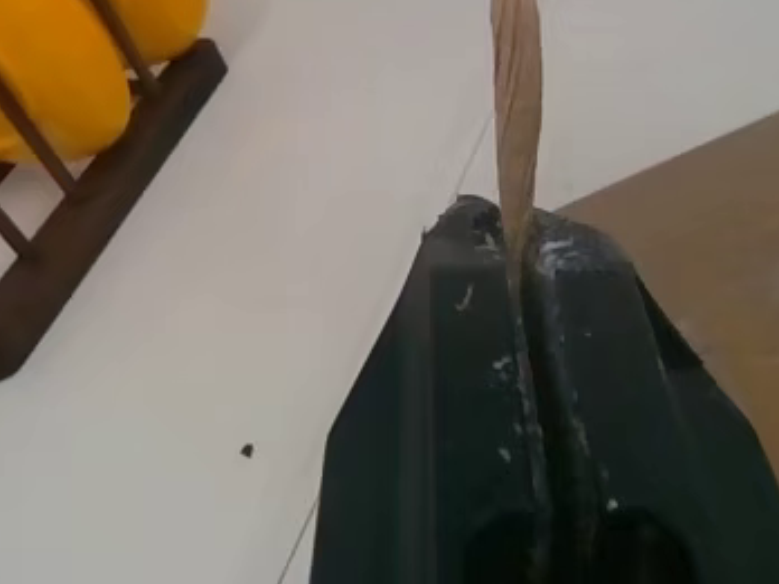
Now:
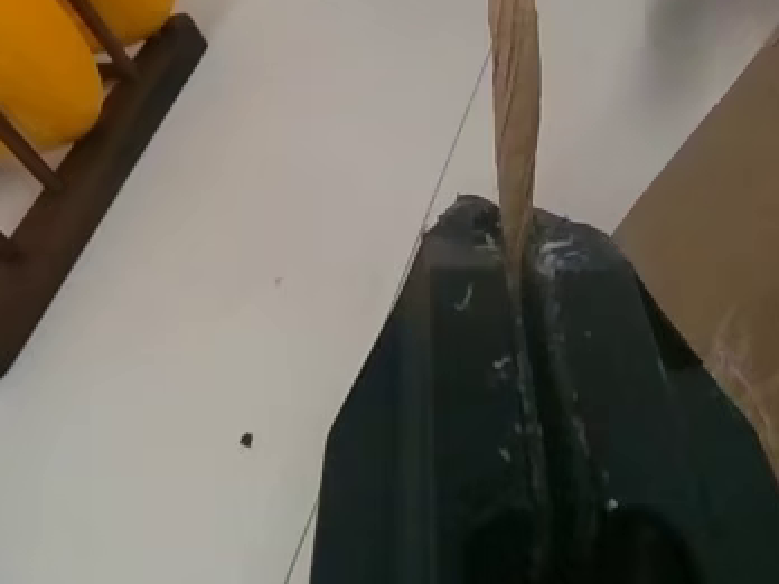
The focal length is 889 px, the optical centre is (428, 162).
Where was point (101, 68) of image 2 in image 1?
[130, 84]
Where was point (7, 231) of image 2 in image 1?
[28, 234]
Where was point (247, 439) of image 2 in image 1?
[248, 450]
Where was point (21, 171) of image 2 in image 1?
[44, 177]
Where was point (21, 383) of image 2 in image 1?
[32, 382]
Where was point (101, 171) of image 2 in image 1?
[121, 182]
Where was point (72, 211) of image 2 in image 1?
[91, 219]
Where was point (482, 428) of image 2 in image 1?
on the gripper
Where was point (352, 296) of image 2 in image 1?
[354, 317]
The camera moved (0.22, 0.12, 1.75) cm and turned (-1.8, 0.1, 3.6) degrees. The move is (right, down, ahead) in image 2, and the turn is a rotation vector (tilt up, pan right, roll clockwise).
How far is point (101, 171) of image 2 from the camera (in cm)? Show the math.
In image 1: (121, 182)
Lens distortion: small
Without the rotation = (121, 182) rotated by (1.8, -0.1, -3.6) degrees = (120, 173)
Shift in x = 120 - 101 = 19 px
Pixels from centre = 120 - 428 = -308 px
Depth = (focal length · move right - pixels from centre · move ahead) / shift = (889 · 0.22 - (-308) · 1.75) / 19 = (195.58 - (-539)) / 19 = 734.58 / 19 = 38.7 cm
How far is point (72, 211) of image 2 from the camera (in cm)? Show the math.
In image 1: (91, 219)
Lens distortion: small
Without the rotation = (91, 219) rotated by (1.8, -0.1, -3.6) degrees = (93, 212)
Shift in x = 93 - 72 = 21 px
Pixels from centre = 93 - 428 = -335 px
Depth = (focal length · move right - pixels from centre · move ahead) / shift = (889 · 0.22 - (-335) · 1.75) / 21 = (195.58 - (-586.25)) / 21 = 781.83 / 21 = 37.2 cm
